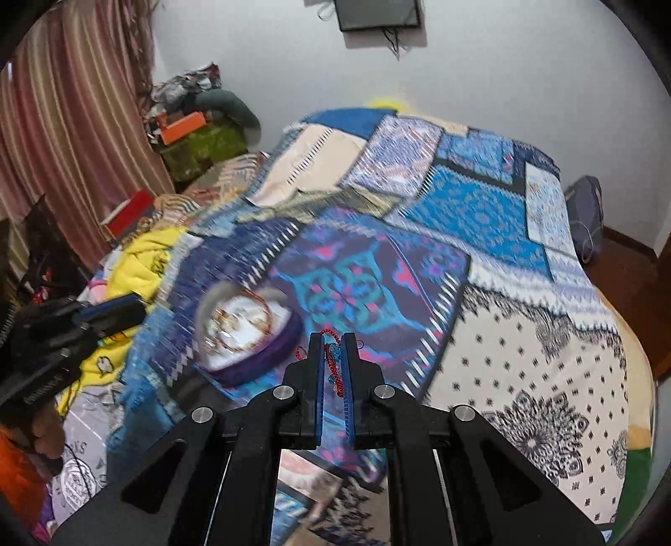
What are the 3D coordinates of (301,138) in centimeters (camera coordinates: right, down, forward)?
(-6.5, -34.4, 57.4)

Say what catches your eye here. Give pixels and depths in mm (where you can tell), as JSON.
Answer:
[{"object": "dark bag", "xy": [585, 219]}, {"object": "purple heart-shaped jewelry box", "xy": [269, 357], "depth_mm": 204}]

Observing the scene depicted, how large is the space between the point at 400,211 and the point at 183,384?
13.72 inches

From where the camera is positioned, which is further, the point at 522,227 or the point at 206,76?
the point at 206,76

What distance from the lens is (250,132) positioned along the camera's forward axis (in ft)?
5.059

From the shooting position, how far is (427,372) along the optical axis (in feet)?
0.628

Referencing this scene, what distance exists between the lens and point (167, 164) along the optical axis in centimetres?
140.6

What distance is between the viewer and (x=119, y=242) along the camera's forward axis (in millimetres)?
851

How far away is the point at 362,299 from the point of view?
9.21 inches

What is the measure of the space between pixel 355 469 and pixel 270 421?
0.446 ft

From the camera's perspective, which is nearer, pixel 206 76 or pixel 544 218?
pixel 544 218

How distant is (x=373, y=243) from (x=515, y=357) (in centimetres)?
18.7

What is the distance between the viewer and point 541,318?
0.602 feet

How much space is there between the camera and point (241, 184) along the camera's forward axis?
0.916 metres

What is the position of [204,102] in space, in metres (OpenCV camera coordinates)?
(-0.725, -1.034, 1.147)

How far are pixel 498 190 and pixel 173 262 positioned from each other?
65.5 centimetres

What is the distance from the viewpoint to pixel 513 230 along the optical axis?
364 millimetres

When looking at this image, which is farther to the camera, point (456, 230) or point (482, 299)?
point (456, 230)
